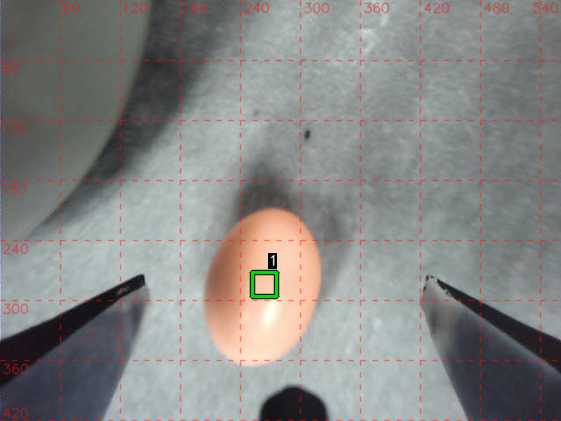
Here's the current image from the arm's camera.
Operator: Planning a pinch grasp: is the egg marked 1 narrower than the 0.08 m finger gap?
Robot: Yes.
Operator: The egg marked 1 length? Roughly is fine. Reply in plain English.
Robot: Estimated 0.06 m.
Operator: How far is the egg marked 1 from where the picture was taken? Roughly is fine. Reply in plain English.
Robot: Somewhere near 0.14 m.
